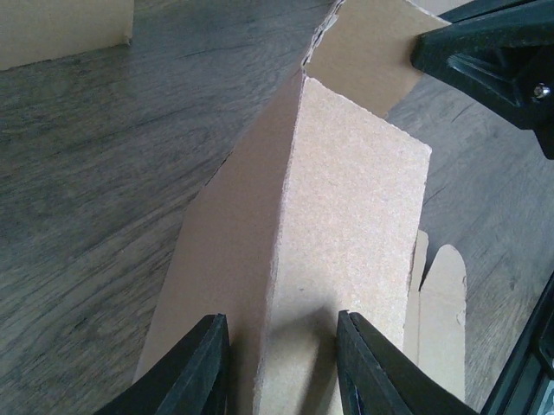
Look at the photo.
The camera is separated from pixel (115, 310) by 0.223 m.
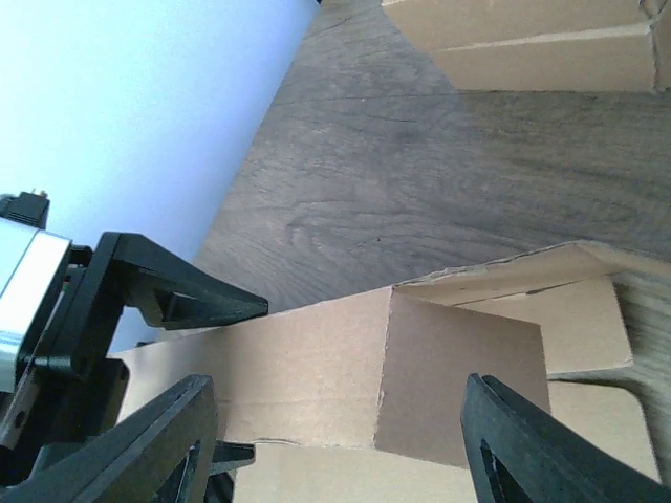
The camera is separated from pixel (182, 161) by 0.698 m.
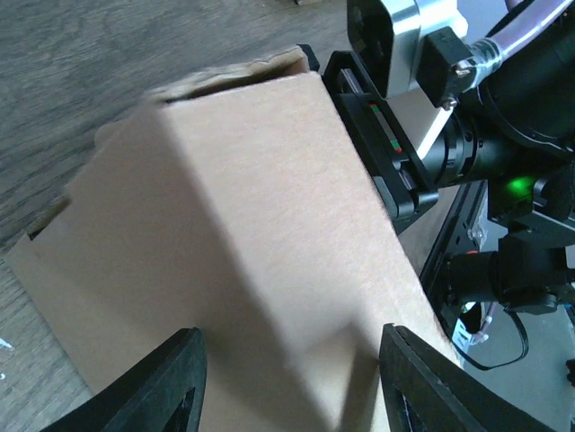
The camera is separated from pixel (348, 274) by 0.093 m.
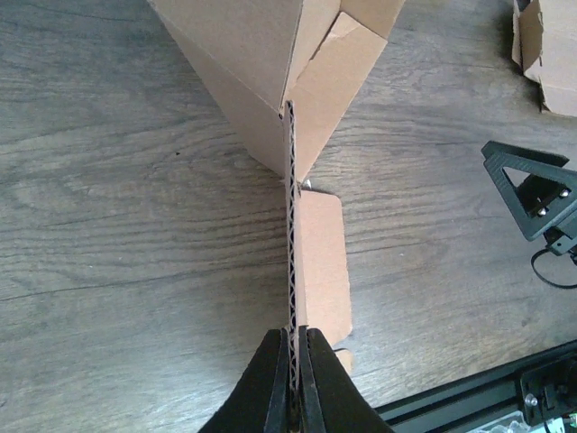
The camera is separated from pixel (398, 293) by 0.421 m.
